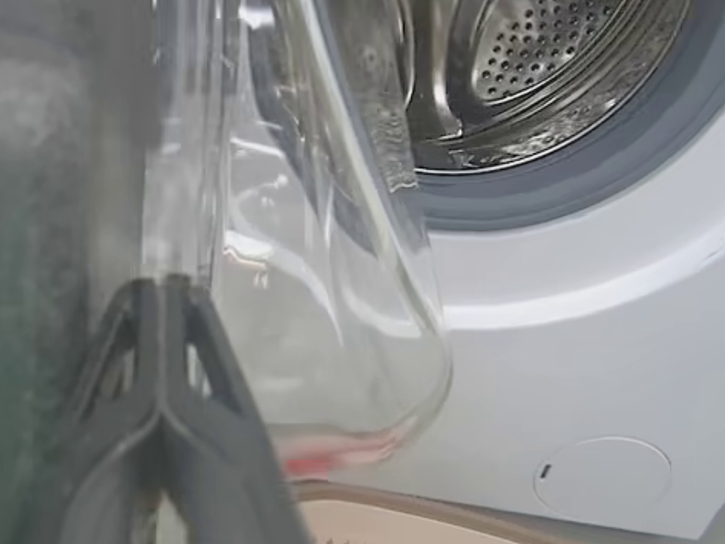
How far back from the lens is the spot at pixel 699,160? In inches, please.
Approximately 23.6 in.
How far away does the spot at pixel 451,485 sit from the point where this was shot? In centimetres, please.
Maybe 75.0 cm.
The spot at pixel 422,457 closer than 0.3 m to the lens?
no
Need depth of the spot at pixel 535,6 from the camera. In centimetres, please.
The spot at pixel 535,6 sits about 89.4 cm away.
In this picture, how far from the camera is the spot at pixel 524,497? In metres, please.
I'd say 0.759 m.
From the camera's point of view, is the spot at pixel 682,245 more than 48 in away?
no
